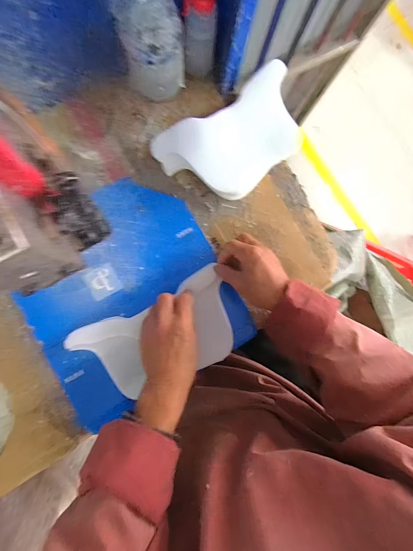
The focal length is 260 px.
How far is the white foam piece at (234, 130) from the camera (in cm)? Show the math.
Endpoints: (153, 156), (287, 69)
True size ≈ 26.0 cm
Size in pixels = sqrt((287 - 153)^2 + (156 - 69)^2) = 160 px
Distance = focal length * true size / size in pixels = 260 * 26.0 / 160 = 42.2 cm
